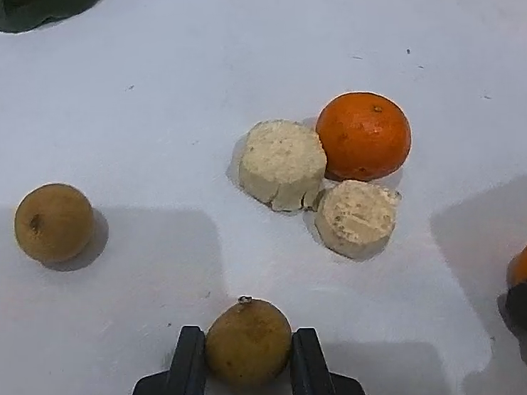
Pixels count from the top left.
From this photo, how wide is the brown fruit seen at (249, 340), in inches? 1in
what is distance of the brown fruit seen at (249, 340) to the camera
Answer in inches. 4in
